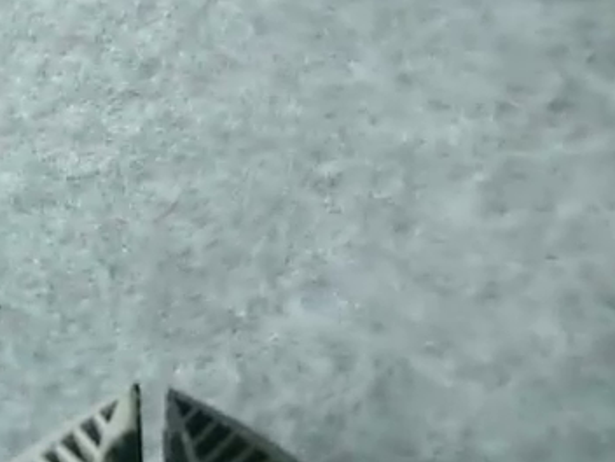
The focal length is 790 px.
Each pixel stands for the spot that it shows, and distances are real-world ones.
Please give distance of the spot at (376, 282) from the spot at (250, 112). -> The distance is about 6.6 cm.
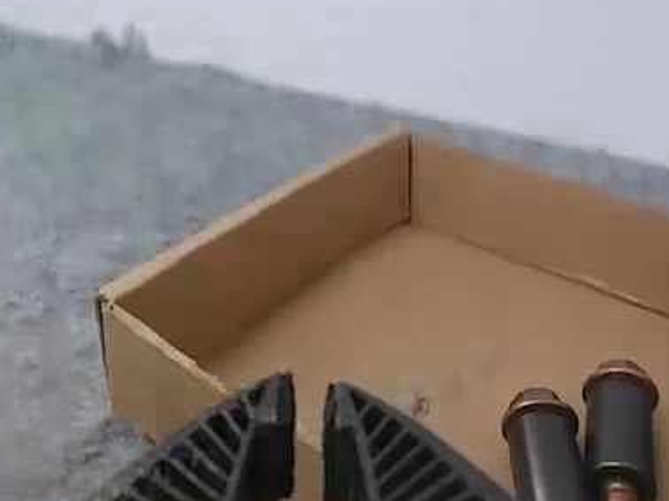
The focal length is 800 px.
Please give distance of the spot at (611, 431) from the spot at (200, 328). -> The distance is about 12.2 cm.
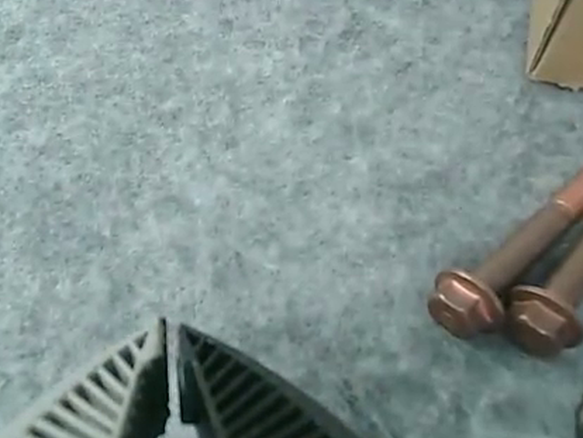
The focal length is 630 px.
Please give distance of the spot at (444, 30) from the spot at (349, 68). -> The distance is about 3.4 cm.
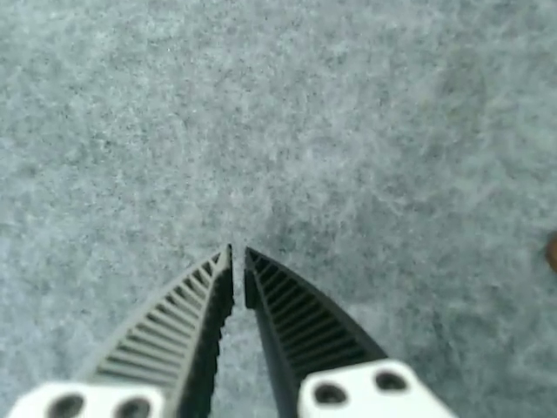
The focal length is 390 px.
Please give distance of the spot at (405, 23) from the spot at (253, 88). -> The distance is about 6.5 cm.
